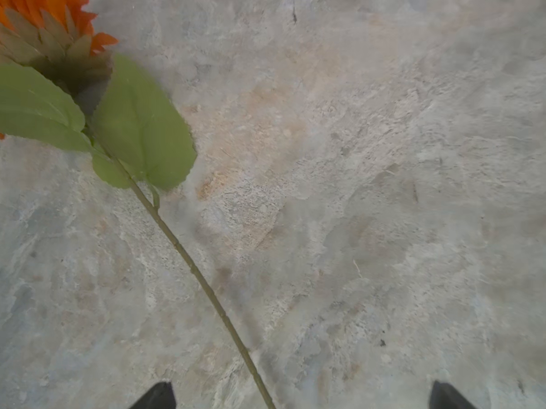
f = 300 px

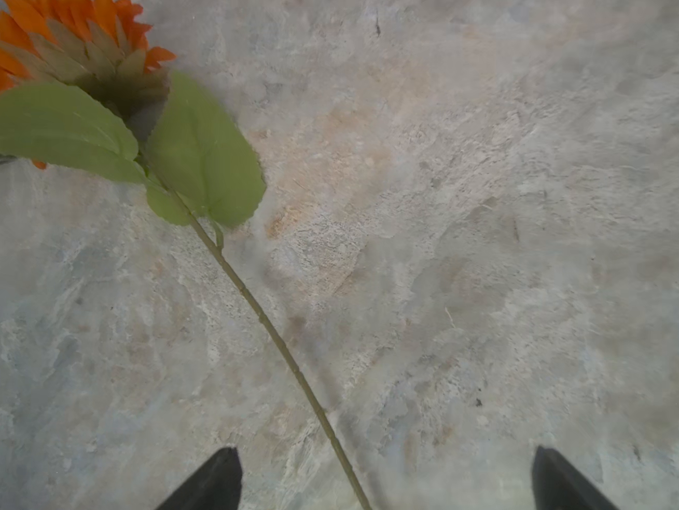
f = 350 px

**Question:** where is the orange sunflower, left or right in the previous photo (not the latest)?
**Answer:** left

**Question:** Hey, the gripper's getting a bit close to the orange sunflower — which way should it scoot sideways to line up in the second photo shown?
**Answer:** left

